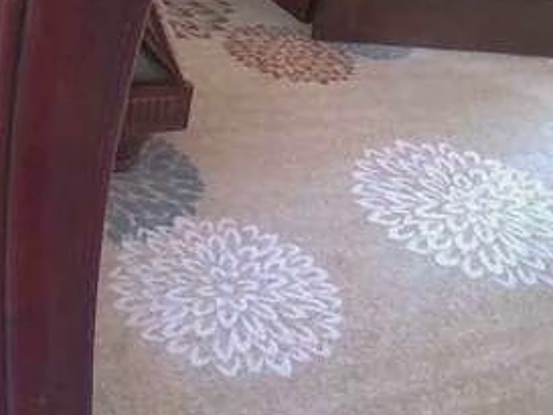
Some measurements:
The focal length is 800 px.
Can you tell me which is farther away, point column 122, row 247 or point column 545, row 130? Reply in plain English. -> Of point column 122, row 247 and point column 545, row 130, the more distant from the viewpoint is point column 545, row 130.
In this image, is point column 163, row 387 over 40 centimeters away from the camera? -> yep
Estimate the distance from the camera to point column 489, row 411. [centimeters] Reply in plain English. -> Looking through the camera, point column 489, row 411 is about 101.5 centimeters away.
From this vantage point, how far off is point column 130, row 385? [centimeters] Reply in plain English. -> Point column 130, row 385 appears at a camera distance of 90.8 centimeters.
Tell me how far into the scene point column 462, row 252 sits, measured from the camera. [centimeters] Reply in plain English. -> The distance from the camera to point column 462, row 252 comes out to 131.4 centimeters.
Point column 357, row 316 is how far from the camera? [centimeters] Reply in plain English. -> The camera is separated from point column 357, row 316 by 111.5 centimeters.
